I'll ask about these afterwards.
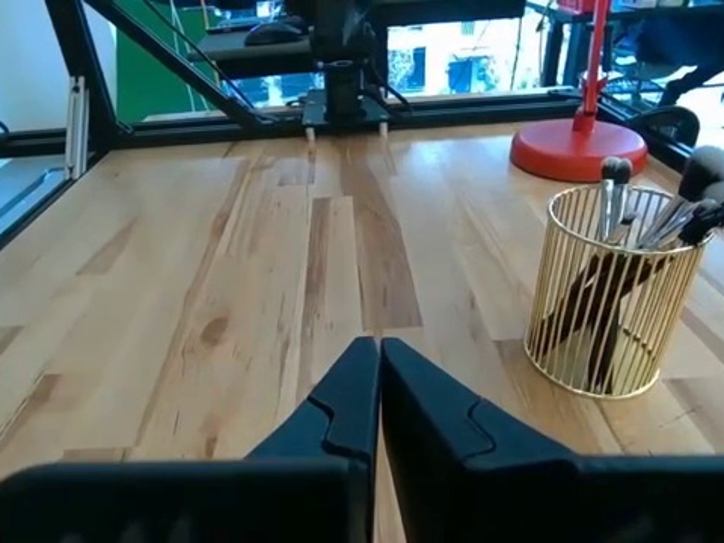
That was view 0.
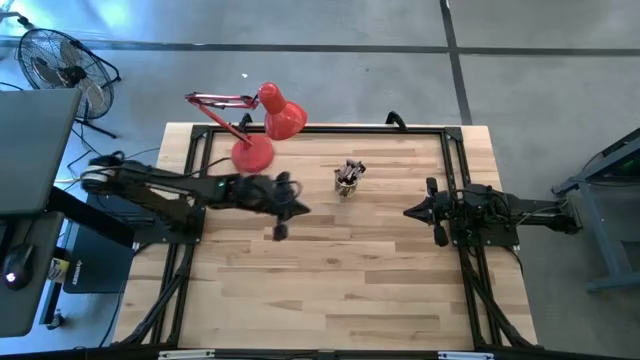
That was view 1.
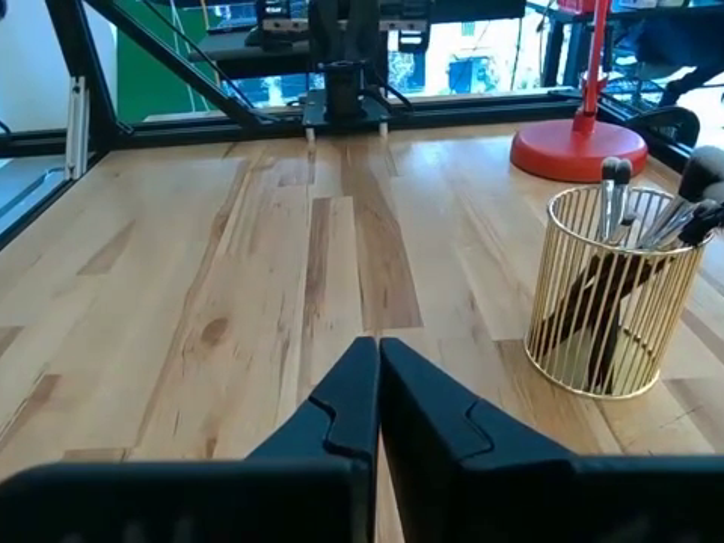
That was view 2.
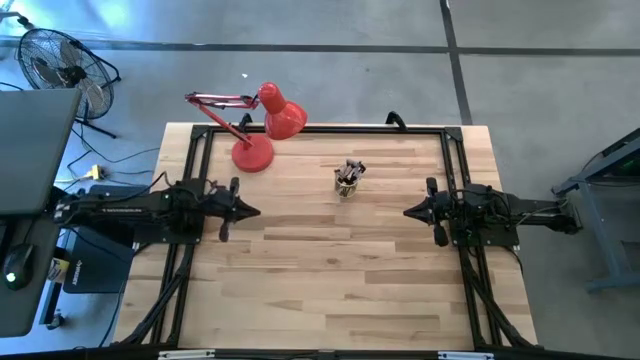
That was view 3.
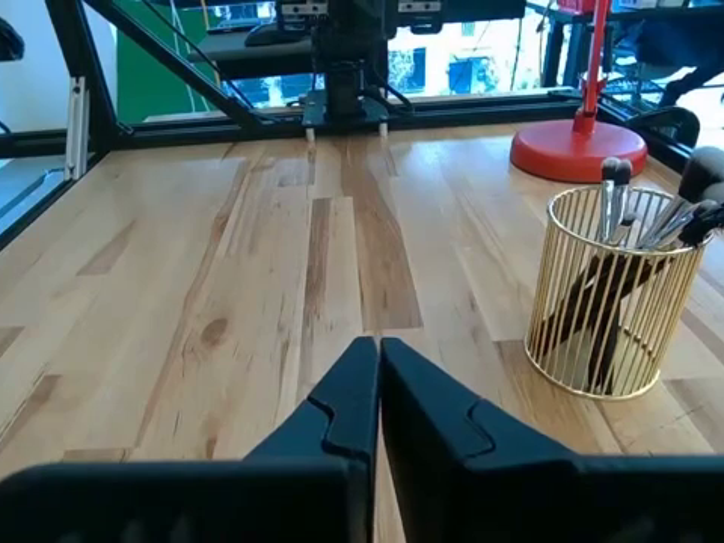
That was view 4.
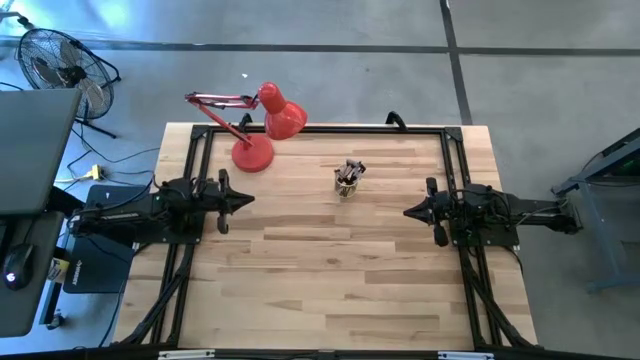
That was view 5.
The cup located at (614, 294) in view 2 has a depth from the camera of 26.6 centimetres.
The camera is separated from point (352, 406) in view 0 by 7.2 centimetres.
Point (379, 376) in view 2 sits 8.6 centimetres from the camera.
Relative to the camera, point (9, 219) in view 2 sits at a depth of 52.0 centimetres.
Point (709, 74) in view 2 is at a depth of 272.2 centimetres.
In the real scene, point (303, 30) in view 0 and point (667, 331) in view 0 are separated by 100.4 centimetres, point to point.
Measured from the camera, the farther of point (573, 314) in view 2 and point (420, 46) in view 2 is point (420, 46) in view 2.
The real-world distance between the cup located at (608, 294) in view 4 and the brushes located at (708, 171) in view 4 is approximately 7.5 centimetres.
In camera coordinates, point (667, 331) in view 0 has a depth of 28.4 centimetres.
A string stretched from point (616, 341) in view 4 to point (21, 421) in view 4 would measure 35.5 centimetres.
